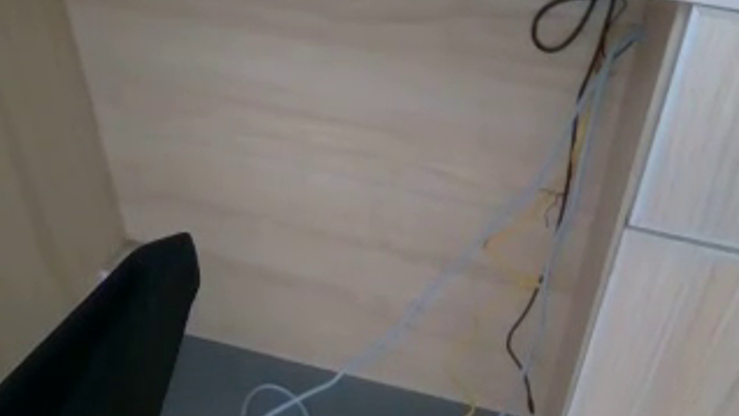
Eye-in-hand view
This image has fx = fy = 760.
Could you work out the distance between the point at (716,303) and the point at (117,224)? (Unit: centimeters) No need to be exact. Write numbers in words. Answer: One hundred six centimetres
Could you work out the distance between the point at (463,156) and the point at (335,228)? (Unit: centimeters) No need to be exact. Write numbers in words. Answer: Twenty-five centimetres
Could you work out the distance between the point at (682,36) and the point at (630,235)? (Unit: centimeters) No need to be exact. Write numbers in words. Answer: Eleven centimetres
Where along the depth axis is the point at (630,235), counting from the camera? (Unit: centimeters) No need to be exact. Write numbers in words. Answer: Forty-one centimetres
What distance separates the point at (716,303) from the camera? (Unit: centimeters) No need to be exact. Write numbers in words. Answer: Forty-one centimetres
